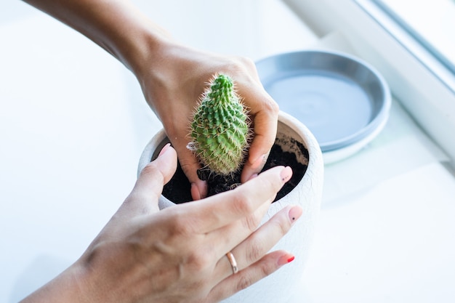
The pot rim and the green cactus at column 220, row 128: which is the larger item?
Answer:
pot rim
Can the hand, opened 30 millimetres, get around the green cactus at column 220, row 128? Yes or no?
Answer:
No.
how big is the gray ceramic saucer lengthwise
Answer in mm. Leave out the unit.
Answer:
144
